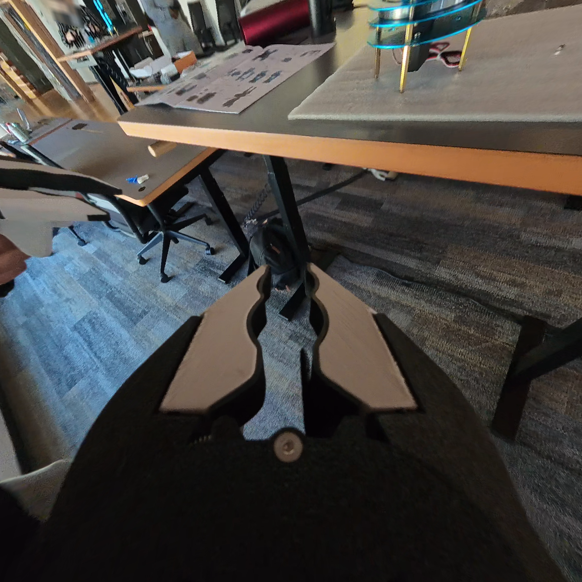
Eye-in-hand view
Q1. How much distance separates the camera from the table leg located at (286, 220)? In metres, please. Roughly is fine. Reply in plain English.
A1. In this image, the depth of the table leg located at (286, 220) is roughly 1.08 m.

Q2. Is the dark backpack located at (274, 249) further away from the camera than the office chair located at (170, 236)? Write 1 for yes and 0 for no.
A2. 0

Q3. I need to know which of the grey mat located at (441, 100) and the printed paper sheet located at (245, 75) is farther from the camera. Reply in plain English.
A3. As for the grey mat located at (441, 100) and the printed paper sheet located at (245, 75), the farther away is the printed paper sheet.

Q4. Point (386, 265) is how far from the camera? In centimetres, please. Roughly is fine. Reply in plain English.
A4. Seen from the camera, point (386, 265) lies at a depth of 147 cm.

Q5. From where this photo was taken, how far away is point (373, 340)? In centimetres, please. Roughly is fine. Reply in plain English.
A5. Looking through the camera, point (373, 340) is about 8 cm away.

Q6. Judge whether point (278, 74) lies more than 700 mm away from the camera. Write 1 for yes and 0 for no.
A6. 0

